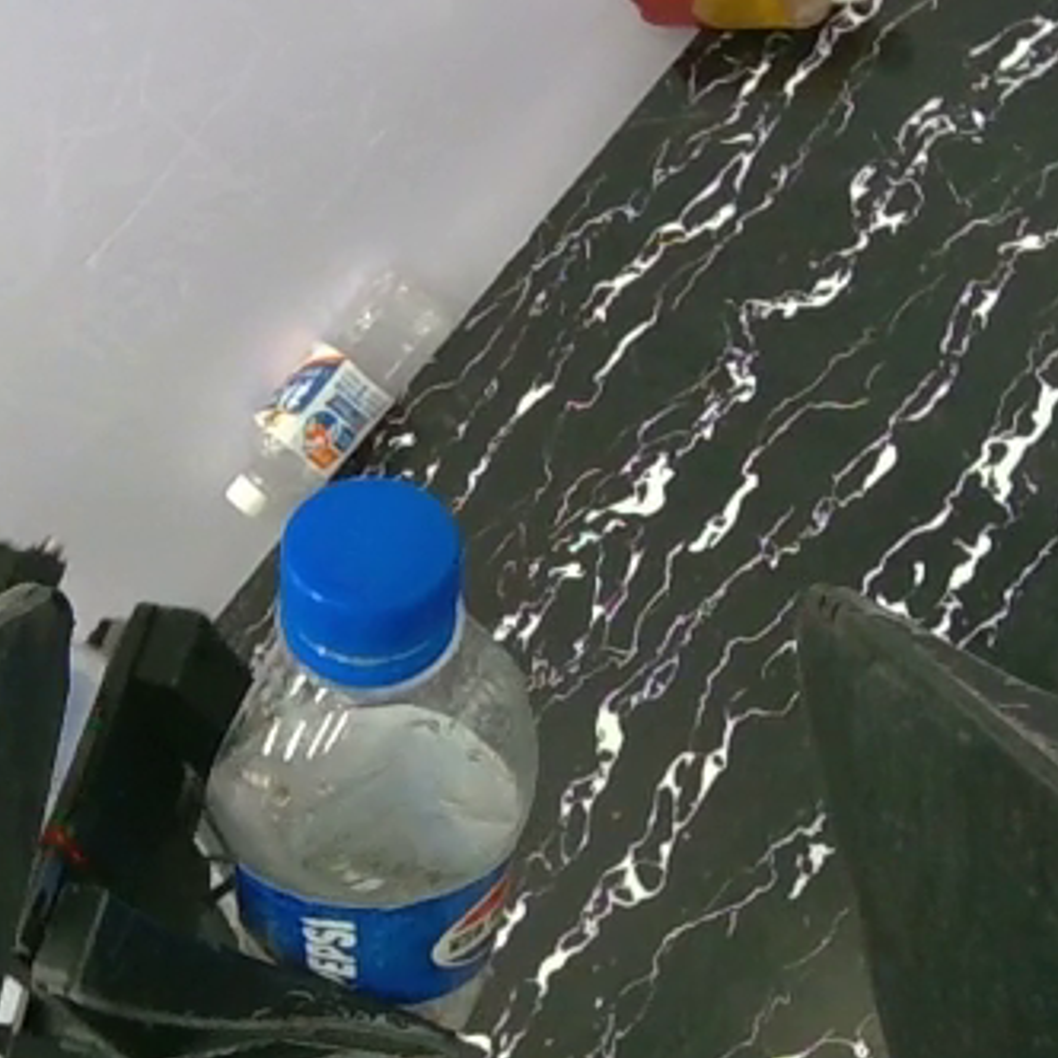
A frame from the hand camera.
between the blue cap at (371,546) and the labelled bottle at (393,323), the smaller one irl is the blue cap.
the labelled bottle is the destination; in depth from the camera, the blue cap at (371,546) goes farther
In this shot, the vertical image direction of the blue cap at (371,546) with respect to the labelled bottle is down.
